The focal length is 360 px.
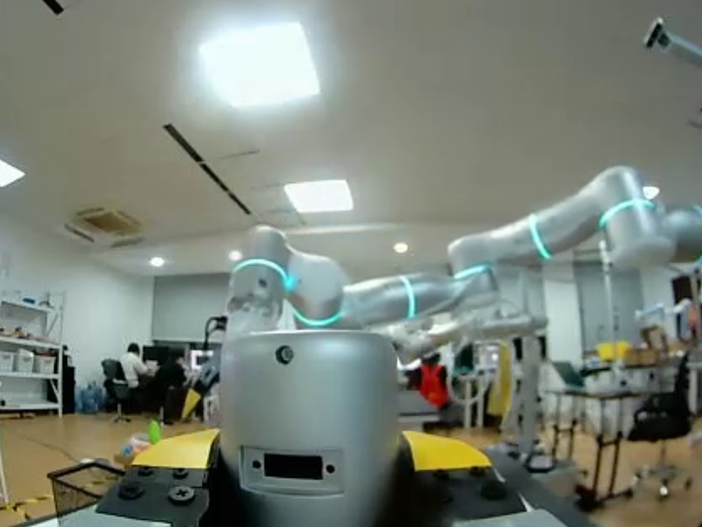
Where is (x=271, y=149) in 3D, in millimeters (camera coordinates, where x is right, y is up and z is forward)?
(-631, 943, 2762)

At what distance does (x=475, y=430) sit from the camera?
401.6 centimetres

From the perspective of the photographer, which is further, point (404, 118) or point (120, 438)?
point (120, 438)

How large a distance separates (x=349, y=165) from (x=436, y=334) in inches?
74.80

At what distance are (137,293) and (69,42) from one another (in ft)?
15.841

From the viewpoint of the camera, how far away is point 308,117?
7.917 ft

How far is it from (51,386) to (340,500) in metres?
5.389

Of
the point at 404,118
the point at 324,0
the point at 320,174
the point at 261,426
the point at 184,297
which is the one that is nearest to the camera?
the point at 261,426

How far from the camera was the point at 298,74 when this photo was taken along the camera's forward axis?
1890 millimetres

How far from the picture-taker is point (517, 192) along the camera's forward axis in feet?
11.371

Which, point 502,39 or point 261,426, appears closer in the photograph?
point 261,426

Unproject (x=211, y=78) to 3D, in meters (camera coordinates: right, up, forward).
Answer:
(-0.856, 1.196, 1.925)

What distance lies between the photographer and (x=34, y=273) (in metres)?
3.407

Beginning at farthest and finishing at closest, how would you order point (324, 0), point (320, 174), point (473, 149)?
point (320, 174) → point (473, 149) → point (324, 0)

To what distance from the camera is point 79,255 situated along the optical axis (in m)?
4.236

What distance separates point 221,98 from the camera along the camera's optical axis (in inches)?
83.37

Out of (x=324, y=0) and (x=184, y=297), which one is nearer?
(x=324, y=0)

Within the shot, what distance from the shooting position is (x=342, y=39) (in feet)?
5.745

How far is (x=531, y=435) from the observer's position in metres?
1.918

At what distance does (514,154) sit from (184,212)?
3.478m

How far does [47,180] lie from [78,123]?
1.178 meters

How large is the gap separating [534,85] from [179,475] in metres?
2.657

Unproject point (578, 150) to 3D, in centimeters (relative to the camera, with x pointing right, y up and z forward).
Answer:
(206.6, 103.1, 263.4)
